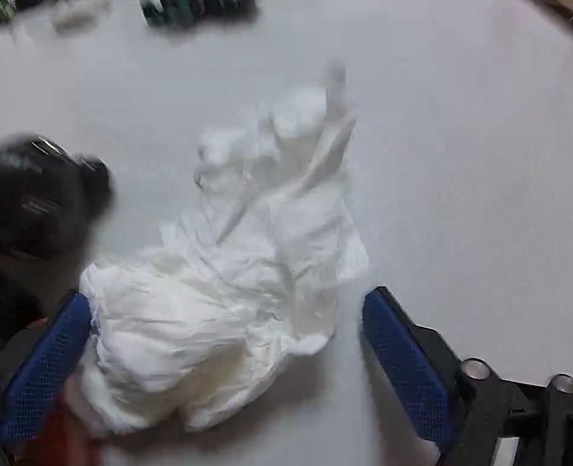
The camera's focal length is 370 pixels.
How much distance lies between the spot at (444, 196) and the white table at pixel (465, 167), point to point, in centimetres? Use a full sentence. The distance separating the spot at (444, 196) and the white table at pixel (465, 167) is roughly 2.4 cm.
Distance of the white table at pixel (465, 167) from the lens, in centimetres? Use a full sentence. Measured from the camera, the white table at pixel (465, 167) is 17.2 cm away.
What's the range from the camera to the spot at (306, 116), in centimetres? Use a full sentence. In camera coordinates, the spot at (306, 116) has a depth of 13.3 cm.
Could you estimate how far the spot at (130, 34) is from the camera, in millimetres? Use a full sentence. From the lens, the spot at (130, 34) is about 255 mm away.
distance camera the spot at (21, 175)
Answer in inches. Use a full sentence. The distance from the camera to the spot at (21, 175) is 4.4 in.
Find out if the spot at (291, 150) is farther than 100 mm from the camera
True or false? true
